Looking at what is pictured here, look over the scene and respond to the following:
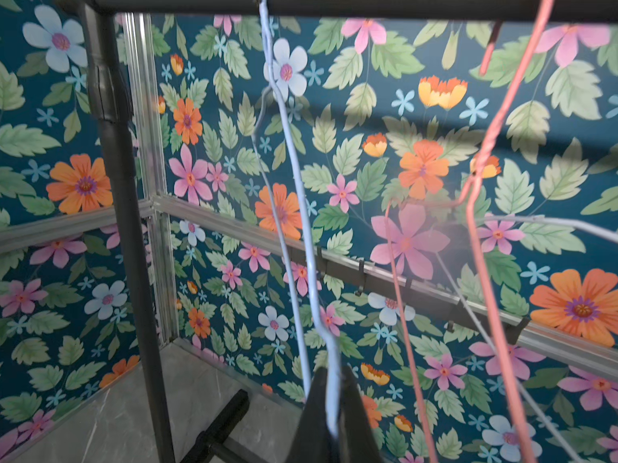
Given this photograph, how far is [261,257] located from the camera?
0.595 metres

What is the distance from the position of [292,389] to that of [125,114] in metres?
0.627

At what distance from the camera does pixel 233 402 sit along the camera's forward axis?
7.9 centimetres

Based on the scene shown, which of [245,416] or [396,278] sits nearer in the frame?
[396,278]

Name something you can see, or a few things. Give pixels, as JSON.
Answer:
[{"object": "pale blue wire hanger", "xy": [333, 369]}]

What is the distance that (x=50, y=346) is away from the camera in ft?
1.992

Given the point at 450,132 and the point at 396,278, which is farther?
the point at 396,278

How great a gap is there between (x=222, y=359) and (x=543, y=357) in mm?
716

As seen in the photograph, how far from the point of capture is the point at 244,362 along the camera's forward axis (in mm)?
725

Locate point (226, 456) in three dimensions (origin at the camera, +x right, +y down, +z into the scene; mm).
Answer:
(-21, 54, 72)

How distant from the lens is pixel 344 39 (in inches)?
15.46

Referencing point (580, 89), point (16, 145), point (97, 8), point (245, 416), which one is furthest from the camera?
point (245, 416)

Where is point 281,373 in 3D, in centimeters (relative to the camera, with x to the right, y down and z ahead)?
(-6.4, 32.2, 67.1)

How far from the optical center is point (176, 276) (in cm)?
76.4

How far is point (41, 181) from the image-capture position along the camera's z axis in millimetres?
515

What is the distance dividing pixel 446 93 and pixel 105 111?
0.390m

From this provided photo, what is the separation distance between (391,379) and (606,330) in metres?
0.334

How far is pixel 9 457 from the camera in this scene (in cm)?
56.8
